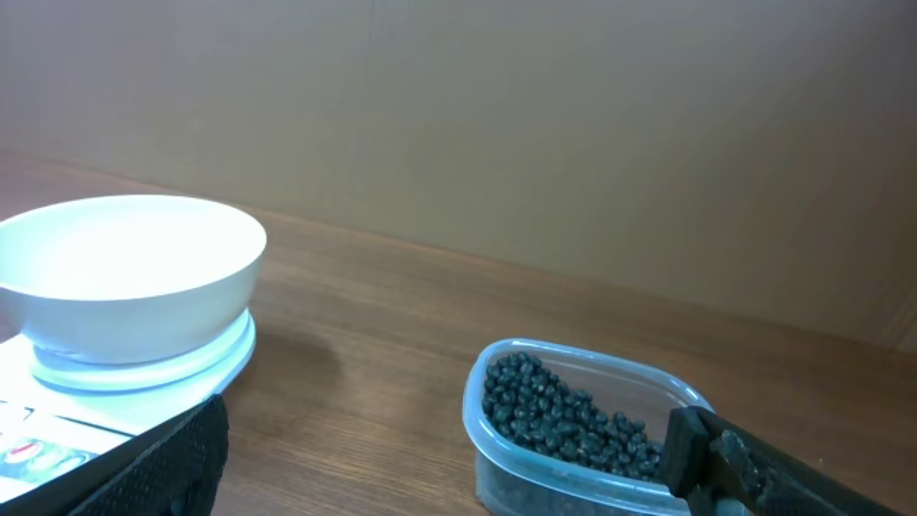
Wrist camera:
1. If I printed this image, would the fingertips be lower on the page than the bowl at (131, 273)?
Yes.
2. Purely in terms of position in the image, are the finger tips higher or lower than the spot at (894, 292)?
The finger tips are lower in the image.
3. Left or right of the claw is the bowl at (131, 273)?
My answer: left.
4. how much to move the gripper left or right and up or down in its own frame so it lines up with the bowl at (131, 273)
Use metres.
Move the gripper 0.26 metres left and 0.10 metres down.
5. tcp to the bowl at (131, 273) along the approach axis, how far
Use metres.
I'd say 0.26 metres.
